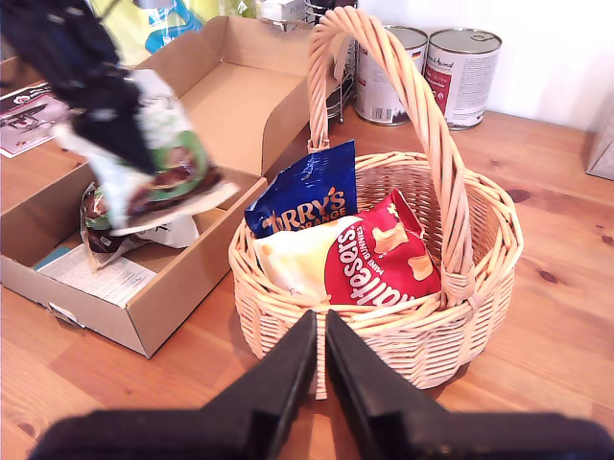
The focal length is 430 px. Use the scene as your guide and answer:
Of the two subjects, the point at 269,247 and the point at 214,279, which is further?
the point at 214,279

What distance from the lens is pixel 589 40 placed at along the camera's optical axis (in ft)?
1.91

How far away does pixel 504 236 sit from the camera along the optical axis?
0.987ft

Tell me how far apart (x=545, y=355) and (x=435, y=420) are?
1.206 feet

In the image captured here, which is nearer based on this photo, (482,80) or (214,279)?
(214,279)

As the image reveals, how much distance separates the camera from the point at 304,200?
326mm

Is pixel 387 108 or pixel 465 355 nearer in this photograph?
pixel 465 355

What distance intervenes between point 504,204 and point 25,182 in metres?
0.58

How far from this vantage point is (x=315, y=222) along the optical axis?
334 millimetres

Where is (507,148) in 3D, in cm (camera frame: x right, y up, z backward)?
(27.5, 11.9, -61.7)

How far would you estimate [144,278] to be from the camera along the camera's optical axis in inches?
17.13

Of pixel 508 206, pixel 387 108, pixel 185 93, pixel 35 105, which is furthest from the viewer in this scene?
pixel 35 105

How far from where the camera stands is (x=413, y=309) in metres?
0.26

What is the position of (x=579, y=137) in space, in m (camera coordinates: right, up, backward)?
(0.387, 0.138, -0.635)

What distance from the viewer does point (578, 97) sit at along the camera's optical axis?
0.63 metres

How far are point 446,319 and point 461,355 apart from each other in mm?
51

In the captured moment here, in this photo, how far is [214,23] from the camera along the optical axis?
0.60 m

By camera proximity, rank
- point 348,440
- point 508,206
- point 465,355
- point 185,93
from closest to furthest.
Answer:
point 348,440 < point 465,355 < point 508,206 < point 185,93

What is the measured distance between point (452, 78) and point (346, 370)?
1.974 ft

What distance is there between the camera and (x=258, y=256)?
30.1 centimetres

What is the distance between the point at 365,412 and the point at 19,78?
39.10 inches

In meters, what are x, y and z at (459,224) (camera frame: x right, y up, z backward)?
(0.074, 0.004, -0.222)

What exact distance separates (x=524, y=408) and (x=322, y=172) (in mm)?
236
